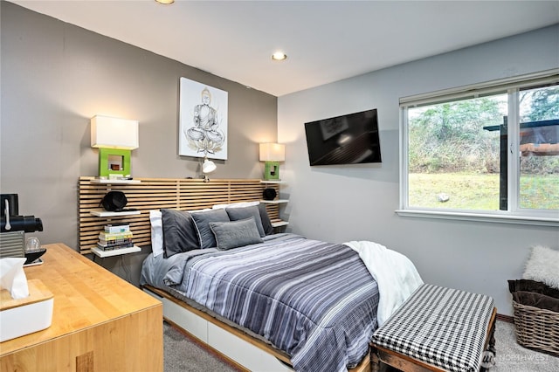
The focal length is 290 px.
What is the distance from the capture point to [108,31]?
262 centimetres

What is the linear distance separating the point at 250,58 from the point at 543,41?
2715 millimetres

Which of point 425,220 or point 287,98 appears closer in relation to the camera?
point 425,220

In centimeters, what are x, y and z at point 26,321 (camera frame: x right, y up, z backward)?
(-80, -43, -92)

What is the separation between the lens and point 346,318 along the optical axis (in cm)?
163

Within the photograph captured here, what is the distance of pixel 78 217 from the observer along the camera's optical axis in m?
2.54

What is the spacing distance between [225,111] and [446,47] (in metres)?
2.57

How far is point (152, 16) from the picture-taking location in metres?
2.36

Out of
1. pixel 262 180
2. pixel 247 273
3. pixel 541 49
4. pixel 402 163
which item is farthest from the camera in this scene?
pixel 262 180

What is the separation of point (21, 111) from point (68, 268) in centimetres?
148

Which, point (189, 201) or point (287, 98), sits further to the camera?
point (287, 98)

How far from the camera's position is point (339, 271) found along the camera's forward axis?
2.15 m

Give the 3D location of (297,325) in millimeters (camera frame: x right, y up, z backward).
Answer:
(99, -770, -1594)

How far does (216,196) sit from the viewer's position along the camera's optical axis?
3.62 m

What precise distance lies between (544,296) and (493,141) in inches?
57.5

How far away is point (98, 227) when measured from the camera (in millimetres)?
2621

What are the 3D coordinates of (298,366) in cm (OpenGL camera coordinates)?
(10, -94, -150)

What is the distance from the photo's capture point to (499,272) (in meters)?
2.72

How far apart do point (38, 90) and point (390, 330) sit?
314 cm

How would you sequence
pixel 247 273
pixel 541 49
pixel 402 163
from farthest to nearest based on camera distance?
1. pixel 402 163
2. pixel 541 49
3. pixel 247 273

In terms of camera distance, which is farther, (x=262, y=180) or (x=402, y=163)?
(x=262, y=180)

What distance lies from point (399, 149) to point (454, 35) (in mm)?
1202

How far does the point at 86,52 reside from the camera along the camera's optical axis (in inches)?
102
